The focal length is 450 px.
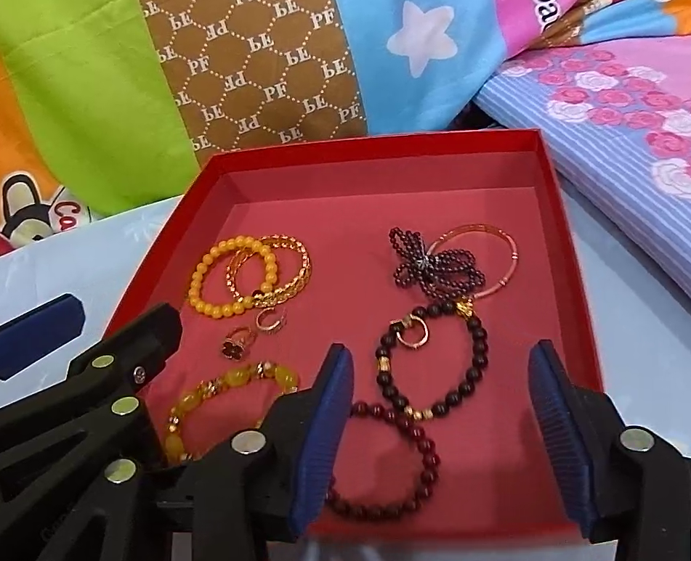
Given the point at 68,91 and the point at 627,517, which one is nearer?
the point at 627,517

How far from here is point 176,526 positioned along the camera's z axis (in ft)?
0.247

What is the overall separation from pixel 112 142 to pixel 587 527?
0.390 m

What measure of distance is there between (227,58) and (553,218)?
25.2cm

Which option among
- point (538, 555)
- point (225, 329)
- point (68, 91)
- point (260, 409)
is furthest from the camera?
point (68, 91)

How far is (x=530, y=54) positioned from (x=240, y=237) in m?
0.307

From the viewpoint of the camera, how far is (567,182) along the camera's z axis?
0.928ft

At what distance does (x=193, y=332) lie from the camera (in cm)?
27.6

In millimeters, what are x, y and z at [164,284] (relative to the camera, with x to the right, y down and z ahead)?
(-118, 4, 275)

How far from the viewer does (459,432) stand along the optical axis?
0.635ft

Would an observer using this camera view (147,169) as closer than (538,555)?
No

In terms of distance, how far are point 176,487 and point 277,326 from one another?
0.600 ft

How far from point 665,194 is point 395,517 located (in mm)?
224

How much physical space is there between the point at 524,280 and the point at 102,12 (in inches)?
14.24

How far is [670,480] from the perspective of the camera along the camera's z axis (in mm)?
57

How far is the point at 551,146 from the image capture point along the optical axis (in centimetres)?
27.2

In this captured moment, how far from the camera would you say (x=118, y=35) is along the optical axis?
28.0 centimetres

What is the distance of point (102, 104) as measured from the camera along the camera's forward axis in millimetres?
308

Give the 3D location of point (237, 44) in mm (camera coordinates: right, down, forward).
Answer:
(-86, -167, 291)

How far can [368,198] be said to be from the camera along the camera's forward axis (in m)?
0.323

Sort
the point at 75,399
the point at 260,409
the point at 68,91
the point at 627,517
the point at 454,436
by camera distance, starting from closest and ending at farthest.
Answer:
the point at 627,517, the point at 75,399, the point at 454,436, the point at 260,409, the point at 68,91

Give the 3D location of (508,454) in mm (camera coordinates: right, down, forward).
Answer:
(69, 79, 180)

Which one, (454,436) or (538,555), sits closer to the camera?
(538,555)
